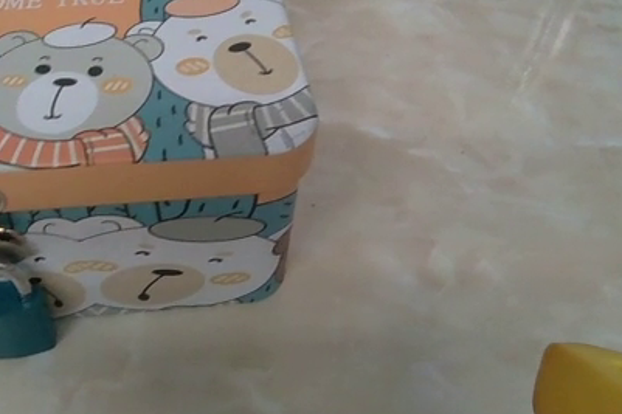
### Ignoring left-right and up-down, how far ahead of the fingers along the tool axis is the cartoon-printed box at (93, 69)? I need it in millimetres. Reply in plain English.
84 millimeters.

### sideways move needed to align with the cartoon-printed box? I need it in millimetres. Reply in plain English.
Around 37 millimeters left.

